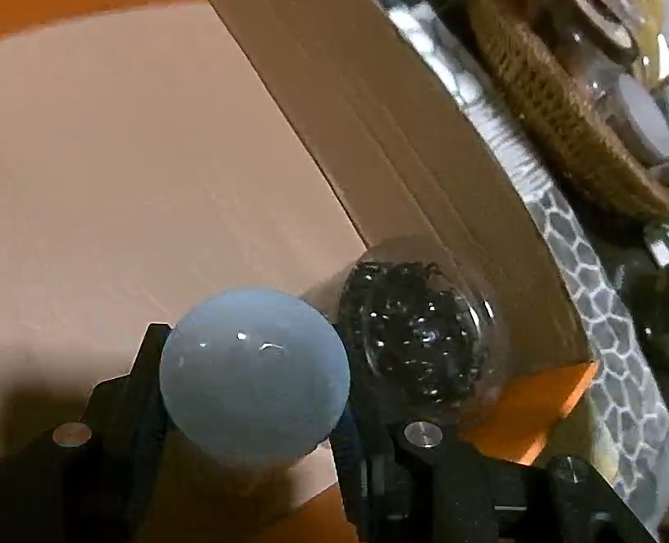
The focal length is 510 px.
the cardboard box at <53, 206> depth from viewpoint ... 19.7 cm.
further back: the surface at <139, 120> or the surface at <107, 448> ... The surface at <139, 120>.
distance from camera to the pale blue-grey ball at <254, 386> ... 8.6 cm.
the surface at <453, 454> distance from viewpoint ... 7.9 cm.
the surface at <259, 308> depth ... 9.2 cm.
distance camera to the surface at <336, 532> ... 16.6 cm.
